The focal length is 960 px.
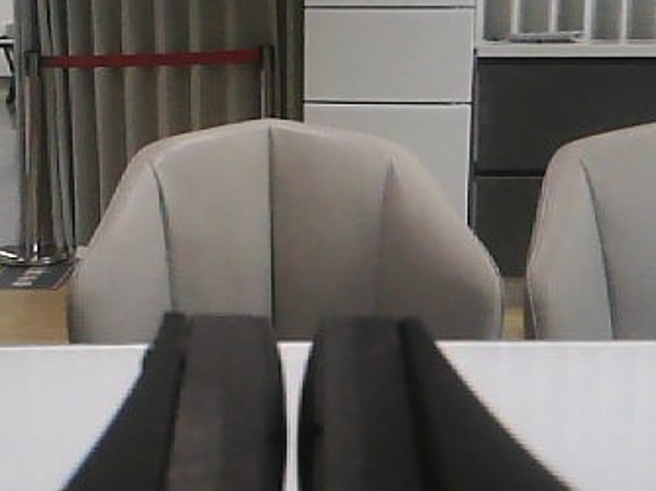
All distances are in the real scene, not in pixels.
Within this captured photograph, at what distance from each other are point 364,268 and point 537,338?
210 mm

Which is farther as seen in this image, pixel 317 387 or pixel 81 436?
pixel 81 436

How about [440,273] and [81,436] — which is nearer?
[81,436]

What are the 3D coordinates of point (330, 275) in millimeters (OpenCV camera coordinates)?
(3, 36, 1157)

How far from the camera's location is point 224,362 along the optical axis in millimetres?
103

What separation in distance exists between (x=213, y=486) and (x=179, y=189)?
1057 mm

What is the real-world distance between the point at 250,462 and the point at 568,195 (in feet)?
3.697

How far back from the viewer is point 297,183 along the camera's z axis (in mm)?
1173

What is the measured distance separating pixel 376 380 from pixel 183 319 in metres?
0.025

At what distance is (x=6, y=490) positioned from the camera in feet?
2.051

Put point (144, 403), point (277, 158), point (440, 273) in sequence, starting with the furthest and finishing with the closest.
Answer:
point (277, 158) > point (440, 273) > point (144, 403)

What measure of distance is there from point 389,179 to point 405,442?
3.506 ft

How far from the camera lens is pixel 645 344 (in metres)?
0.900

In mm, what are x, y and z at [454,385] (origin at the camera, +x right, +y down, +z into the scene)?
(12, 14, 97)

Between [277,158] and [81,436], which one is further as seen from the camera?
[277,158]

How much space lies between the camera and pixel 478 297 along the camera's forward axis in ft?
3.557

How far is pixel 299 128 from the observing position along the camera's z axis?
120.5 centimetres

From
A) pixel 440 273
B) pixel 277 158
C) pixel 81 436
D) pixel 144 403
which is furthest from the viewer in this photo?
pixel 277 158

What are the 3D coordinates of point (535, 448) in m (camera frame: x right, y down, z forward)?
(0.144, 0.140, 0.694)

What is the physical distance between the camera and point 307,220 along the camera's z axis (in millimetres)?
1166

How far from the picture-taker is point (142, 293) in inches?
42.21

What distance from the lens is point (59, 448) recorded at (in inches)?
26.73
